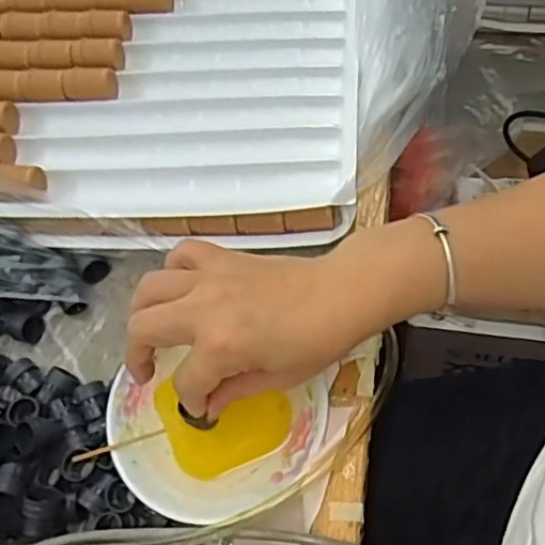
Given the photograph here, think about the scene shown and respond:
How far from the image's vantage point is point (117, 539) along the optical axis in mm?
393

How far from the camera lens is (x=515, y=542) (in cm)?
38.2

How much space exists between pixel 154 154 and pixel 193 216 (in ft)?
0.22

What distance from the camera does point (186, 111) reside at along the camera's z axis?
51.0cm

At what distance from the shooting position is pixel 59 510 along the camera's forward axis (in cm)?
41.5

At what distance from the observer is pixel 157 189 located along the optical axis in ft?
1.59

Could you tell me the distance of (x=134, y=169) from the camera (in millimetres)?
498

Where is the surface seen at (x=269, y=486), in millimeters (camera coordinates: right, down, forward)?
(-1, 128, 399)

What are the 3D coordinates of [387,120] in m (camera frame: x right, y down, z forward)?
(0.084, -0.110, 0.477)

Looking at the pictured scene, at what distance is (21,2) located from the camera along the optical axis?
1.869 ft

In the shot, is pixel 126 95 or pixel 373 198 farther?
pixel 126 95

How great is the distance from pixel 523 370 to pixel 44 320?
36.2 centimetres

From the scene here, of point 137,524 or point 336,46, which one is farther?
point 336,46

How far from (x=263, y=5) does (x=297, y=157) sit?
159mm

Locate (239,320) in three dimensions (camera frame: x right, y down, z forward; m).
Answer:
(-0.015, 0.024, 0.338)

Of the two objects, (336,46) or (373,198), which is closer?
(373,198)

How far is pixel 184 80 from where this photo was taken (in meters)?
0.52

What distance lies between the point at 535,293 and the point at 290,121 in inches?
8.64

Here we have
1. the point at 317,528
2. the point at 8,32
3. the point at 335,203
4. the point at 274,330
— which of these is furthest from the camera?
the point at 8,32

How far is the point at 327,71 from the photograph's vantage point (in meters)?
0.51

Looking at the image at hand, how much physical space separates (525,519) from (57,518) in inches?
11.03

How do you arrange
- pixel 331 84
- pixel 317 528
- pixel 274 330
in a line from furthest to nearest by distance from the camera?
1. pixel 331 84
2. pixel 317 528
3. pixel 274 330

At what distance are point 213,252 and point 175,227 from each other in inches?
4.24
